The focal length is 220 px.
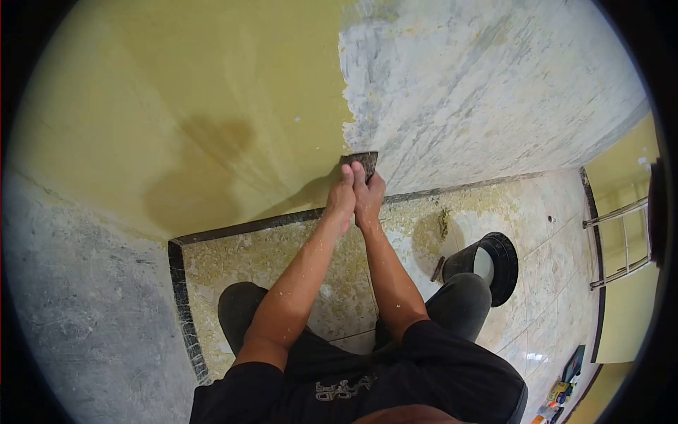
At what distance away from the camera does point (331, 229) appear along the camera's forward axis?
362 mm

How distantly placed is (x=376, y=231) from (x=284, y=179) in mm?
212

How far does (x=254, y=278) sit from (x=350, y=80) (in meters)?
0.677

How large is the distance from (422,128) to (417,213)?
19.57 inches

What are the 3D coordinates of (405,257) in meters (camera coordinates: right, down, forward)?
(0.256, 0.163, 0.742)

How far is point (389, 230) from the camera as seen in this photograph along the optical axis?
0.764m

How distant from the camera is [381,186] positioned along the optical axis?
1.335ft

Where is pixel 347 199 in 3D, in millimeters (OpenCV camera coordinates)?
(22, -23, 377)

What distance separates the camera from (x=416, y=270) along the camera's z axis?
734mm

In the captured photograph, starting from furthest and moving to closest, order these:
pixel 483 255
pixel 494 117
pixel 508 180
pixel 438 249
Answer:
pixel 508 180
pixel 438 249
pixel 483 255
pixel 494 117

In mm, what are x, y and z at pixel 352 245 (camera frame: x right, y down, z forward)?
(62, 112, 749)

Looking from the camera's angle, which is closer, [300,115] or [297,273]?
[300,115]

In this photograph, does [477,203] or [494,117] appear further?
[477,203]

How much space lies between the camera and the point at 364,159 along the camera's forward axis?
0.401m

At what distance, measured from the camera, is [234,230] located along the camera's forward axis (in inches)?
26.78

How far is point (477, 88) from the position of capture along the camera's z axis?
23.8cm

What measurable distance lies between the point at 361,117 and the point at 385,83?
0.071 m

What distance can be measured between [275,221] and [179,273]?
43.0 cm

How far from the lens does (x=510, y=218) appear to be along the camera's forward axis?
31.70 inches

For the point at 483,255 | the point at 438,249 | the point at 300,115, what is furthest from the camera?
the point at 438,249

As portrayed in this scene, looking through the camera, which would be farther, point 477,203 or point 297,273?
point 477,203

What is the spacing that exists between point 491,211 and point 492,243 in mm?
314

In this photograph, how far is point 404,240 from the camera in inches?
29.84
